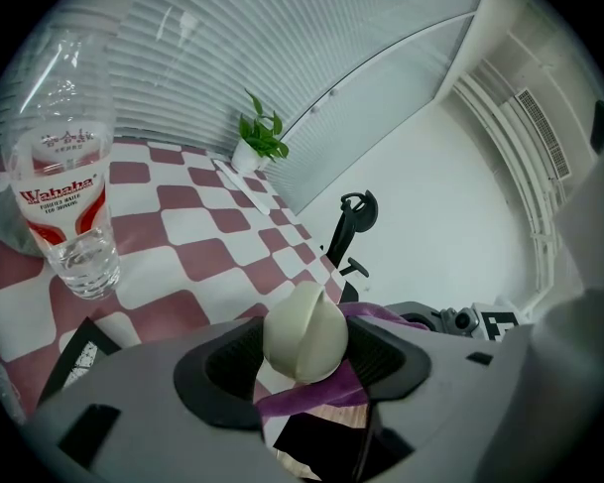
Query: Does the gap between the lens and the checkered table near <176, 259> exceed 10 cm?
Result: Yes
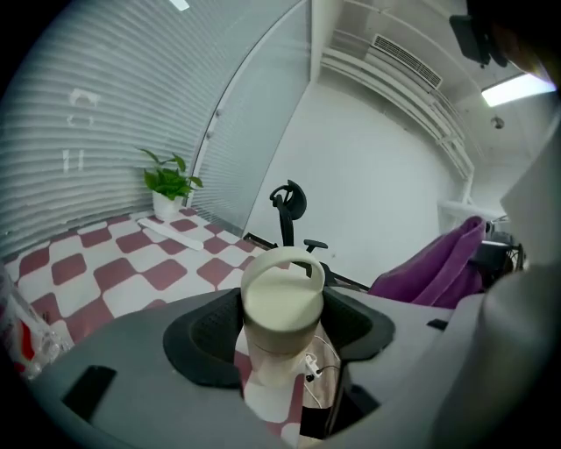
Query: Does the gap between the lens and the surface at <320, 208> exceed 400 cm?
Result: No
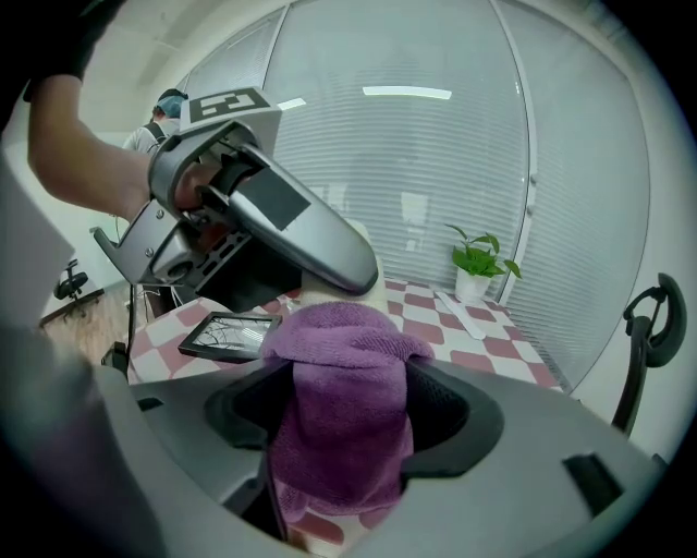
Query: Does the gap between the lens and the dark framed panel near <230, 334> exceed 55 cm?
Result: No
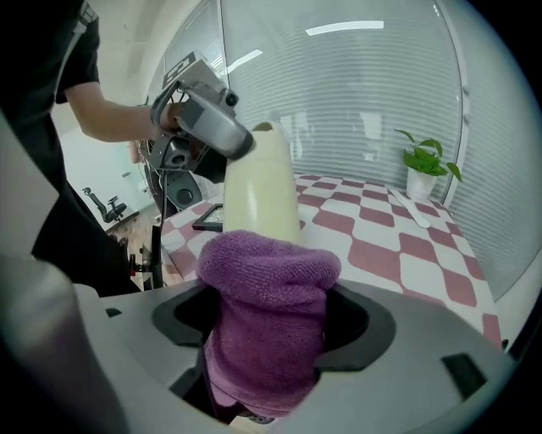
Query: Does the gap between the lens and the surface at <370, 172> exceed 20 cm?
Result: Yes
